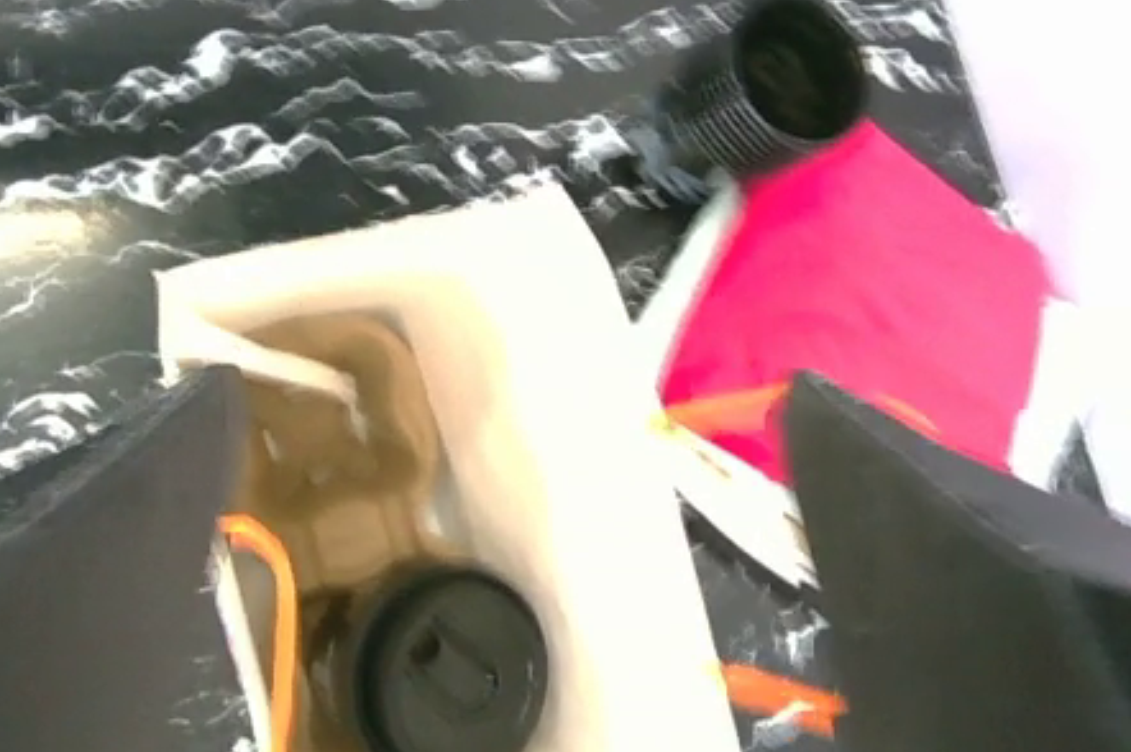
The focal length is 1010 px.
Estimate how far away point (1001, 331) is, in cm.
61.9
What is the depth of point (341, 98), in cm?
56.1
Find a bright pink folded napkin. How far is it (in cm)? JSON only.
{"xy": [878, 285], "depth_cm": 58.6}
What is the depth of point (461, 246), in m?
0.314
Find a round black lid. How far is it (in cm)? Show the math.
Position in the image: (436, 668)
Edges: (356, 679), (546, 679)
Size in the image = 546 - 356 = 190 px
Real size: about 7.8 cm
Distance = focal length * real size / size in the image = 1010 * 7.8 / 190 = 41.5 cm
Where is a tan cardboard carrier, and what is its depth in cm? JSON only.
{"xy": [341, 479], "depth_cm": 49.8}
